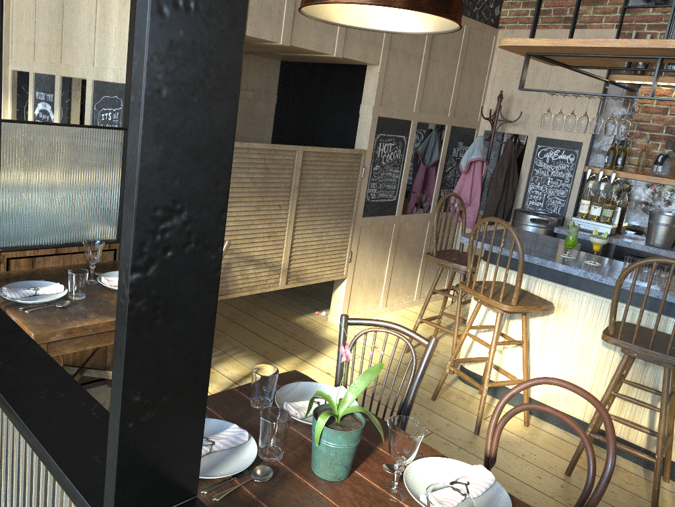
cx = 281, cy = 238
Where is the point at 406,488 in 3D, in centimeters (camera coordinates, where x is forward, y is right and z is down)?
(150, 32, 64)

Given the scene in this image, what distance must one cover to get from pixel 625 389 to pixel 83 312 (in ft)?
9.26

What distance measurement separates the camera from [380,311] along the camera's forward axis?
498 cm

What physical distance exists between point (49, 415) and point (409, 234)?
4793 millimetres

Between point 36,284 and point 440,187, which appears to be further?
point 440,187

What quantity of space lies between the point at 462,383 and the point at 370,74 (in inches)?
89.3

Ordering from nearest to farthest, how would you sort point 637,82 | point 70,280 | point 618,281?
point 70,280, point 618,281, point 637,82

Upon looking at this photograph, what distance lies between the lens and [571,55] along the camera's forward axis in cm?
337

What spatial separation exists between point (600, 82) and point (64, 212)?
162 inches

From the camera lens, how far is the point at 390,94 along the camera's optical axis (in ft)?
14.3

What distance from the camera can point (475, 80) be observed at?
201 inches

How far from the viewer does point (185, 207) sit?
265 millimetres

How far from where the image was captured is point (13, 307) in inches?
91.3

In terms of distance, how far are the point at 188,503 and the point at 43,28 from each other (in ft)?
13.0

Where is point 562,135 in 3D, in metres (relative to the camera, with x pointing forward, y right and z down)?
(4.82, 2.32, -0.85)

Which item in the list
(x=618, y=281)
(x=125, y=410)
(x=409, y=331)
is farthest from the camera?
(x=618, y=281)

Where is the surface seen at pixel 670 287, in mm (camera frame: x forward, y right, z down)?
(2996, 2004, 252)

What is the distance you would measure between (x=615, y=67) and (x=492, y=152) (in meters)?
1.62

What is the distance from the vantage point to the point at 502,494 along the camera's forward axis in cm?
149

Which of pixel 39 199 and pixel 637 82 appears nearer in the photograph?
pixel 39 199

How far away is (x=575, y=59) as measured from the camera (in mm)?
3603

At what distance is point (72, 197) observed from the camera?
289 centimetres

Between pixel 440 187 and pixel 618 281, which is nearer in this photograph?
pixel 618 281
